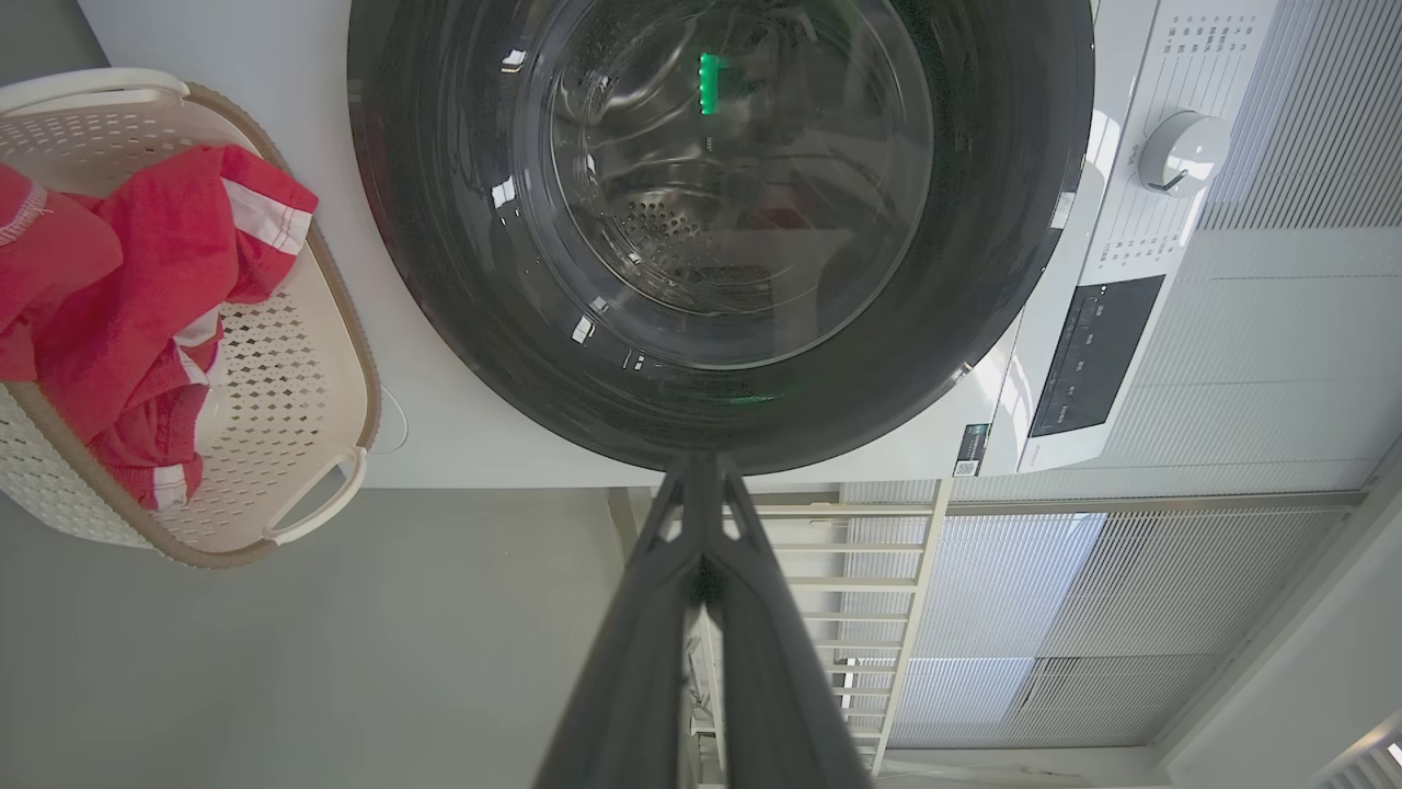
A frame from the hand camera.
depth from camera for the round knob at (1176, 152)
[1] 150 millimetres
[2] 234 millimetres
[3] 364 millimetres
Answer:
[3] 364 millimetres
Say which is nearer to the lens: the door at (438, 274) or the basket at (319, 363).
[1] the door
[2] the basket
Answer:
[1] the door
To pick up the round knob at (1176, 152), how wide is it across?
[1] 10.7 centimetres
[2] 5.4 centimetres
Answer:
[2] 5.4 centimetres
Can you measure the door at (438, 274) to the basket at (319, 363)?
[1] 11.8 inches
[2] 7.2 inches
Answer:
[2] 7.2 inches
